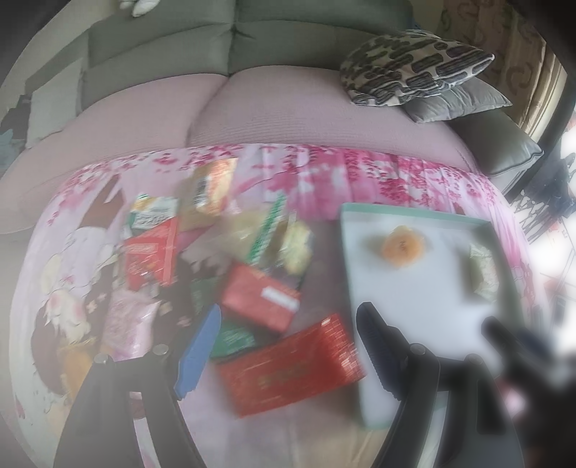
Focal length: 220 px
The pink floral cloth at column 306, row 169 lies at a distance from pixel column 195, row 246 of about nineteen centimetres.
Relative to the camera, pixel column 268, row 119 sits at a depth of thirty-eight centimetres.
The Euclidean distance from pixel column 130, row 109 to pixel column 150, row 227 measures fifty-five centimetres.
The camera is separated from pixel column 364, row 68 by forty centimetres.
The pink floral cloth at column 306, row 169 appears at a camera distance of thirty-one centimetres.
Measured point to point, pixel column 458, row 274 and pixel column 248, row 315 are twenty-seven centimetres apart.
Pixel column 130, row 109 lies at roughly forty-four centimetres from the camera.
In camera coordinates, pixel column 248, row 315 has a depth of sixteen centimetres.
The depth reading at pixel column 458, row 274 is twenty-four centimetres.
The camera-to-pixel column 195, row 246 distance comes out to twenty-three centimetres.
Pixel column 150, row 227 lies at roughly twenty-one centimetres from the camera.
